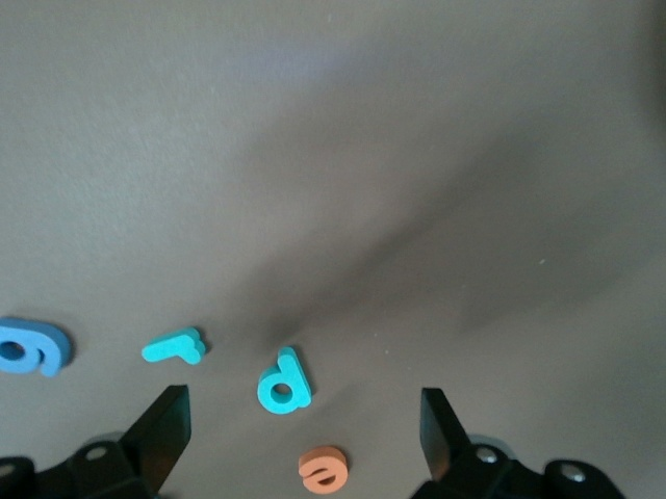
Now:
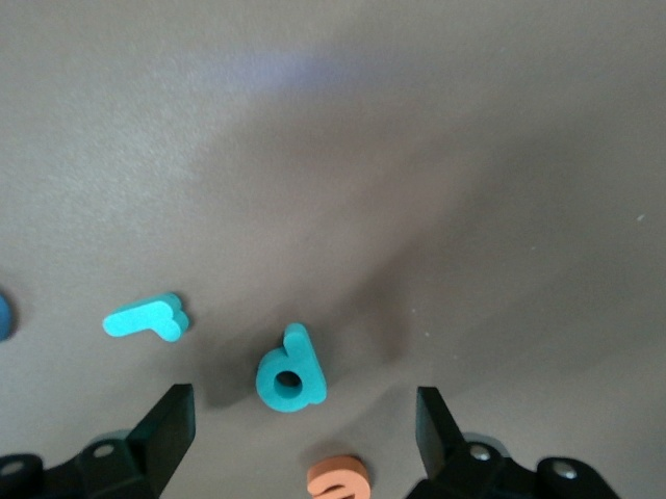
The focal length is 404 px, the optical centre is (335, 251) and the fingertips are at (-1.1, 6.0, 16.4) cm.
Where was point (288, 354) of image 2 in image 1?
[281, 370]
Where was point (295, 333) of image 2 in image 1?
[286, 354]
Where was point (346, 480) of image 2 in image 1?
[328, 465]
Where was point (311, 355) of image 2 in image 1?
[298, 370]
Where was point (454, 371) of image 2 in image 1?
[408, 379]
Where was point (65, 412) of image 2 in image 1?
[110, 419]
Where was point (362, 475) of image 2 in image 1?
[341, 461]
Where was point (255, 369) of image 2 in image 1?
[257, 383]
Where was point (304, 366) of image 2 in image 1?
[293, 378]
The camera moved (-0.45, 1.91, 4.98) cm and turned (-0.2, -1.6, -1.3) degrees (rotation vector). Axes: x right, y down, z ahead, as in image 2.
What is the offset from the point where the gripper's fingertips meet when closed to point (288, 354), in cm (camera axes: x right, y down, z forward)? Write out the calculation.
In image 1: (281, 370)
Lens distortion: small
With the camera's turn undone = (281, 370) rotated by (0.2, 1.6, 1.3) degrees = (290, 367)
Parallax in y = 367 - 354 = 13 px
Pixels from centre = 367 - 251 = 116 px
Depth = (focal length × move down - pixels from centre × move ahead) / parallax = (404 × 1.91 - 116 × 4.98) / 13 = (771.64 - 577.68) / 13 = 193.96 / 13 = 14.9 cm
Right of the camera = (x - centre x) × depth / focal length = (288 - 335) × 14.9 / 404 = -1.7 cm
Down from the camera = (y - centre y) × depth / focal length = (354 - 251) × 14.9 / 404 = 3.8 cm
Offset = (right, down, depth) - fingertips = (-1.7, 3.8, 14.9) - (-1.1, 6.0, 16.4) = (-0.6, -2.2, -1.5) cm
Between the fingers? no
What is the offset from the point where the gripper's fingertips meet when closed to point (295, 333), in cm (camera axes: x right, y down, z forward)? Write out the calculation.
In image 1: (286, 354)
Lens distortion: small
With the camera's turn undone = (286, 354) rotated by (0.2, 1.6, 1.3) degrees = (295, 351)
Parallax in y = 351 - 333 = 18 px
Pixels from centre = 351 - 251 = 100 px
Depth = (focal length × move down - pixels from centre × move ahead) / parallax = (404 × 1.91 - 100 × 4.98) / 18 = (771.64 - 498) / 18 = 273.64 / 18 = 15.2 cm
Right of the camera = (x - centre x) × depth / focal length = (295 - 335) × 15.2 / 404 = -1.5 cm
Down from the camera = (y - centre y) × depth / focal length = (333 - 251) × 15.2 / 404 = 3.1 cm
Offset = (right, down, depth) - fingertips = (-1.5, 3.1, 15.2) - (-1.1, 6.0, 16.4) = (-0.4, -2.9, -1.2) cm
Between the fingers? no
